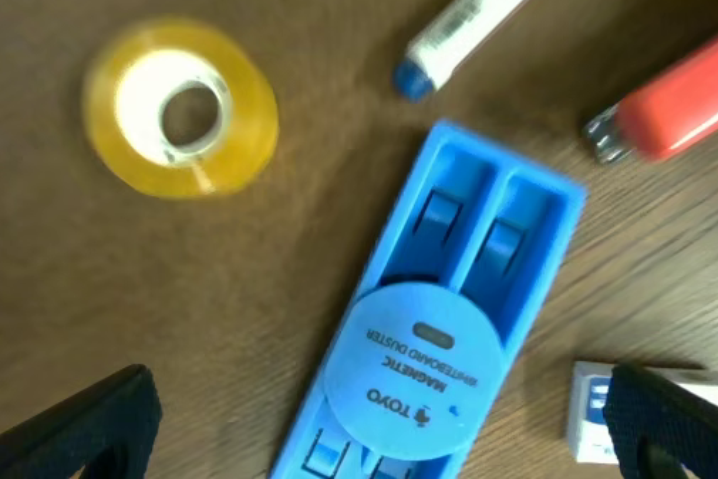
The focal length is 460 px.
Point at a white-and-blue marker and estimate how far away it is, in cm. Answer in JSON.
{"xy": [479, 17], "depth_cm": 14.1}
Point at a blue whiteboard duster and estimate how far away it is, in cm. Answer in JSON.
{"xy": [444, 324], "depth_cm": 13.5}
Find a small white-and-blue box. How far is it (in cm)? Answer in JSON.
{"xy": [593, 434], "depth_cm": 14.8}
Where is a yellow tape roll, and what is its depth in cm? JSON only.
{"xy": [181, 110], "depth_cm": 15.9}
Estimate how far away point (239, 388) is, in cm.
16.5
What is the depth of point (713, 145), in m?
0.156
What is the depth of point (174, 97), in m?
0.159
